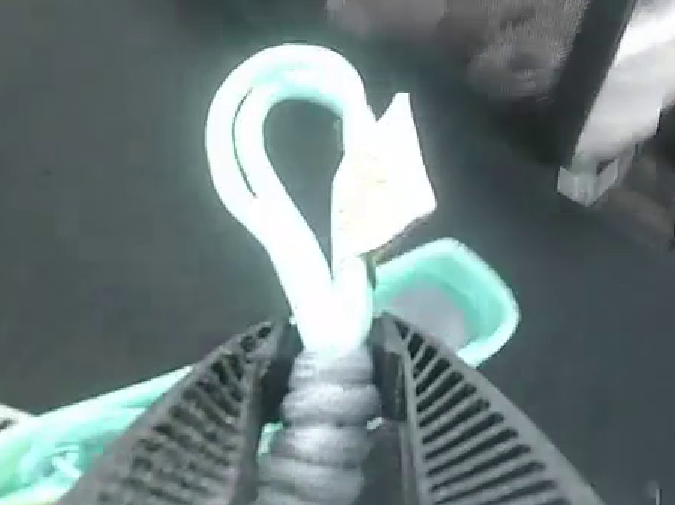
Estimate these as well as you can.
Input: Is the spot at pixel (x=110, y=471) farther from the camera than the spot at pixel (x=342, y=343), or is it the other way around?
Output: The spot at pixel (x=342, y=343)
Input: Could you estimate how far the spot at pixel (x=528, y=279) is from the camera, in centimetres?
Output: 40 centimetres
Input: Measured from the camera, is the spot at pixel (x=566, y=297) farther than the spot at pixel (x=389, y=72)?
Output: No
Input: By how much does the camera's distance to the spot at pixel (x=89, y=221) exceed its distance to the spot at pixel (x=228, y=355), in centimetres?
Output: 29 centimetres
